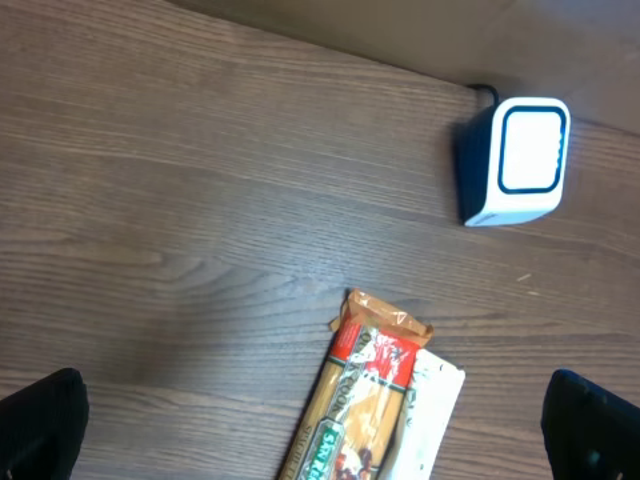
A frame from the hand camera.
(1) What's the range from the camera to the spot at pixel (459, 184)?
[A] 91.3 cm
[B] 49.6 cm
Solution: B
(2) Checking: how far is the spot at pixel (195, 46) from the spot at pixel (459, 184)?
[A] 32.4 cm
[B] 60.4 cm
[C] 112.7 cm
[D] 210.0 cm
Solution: A
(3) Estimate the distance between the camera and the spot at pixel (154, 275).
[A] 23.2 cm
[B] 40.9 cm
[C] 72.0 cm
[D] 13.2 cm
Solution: B
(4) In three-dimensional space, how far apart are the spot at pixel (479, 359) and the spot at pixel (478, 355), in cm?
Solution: 0.5 cm
